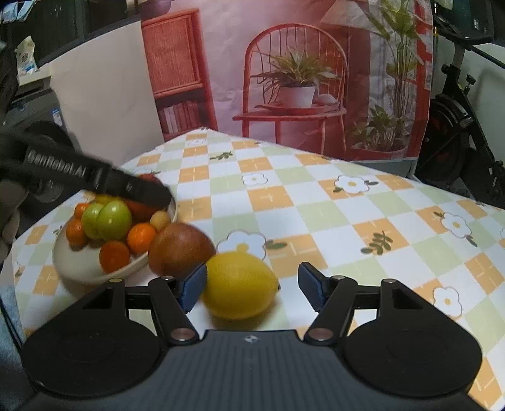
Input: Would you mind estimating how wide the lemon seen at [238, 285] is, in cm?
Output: 5.6
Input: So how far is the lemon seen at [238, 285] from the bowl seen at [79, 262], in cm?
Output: 22.9
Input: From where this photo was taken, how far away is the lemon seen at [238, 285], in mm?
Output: 162
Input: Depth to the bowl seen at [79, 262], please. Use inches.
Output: 9.5
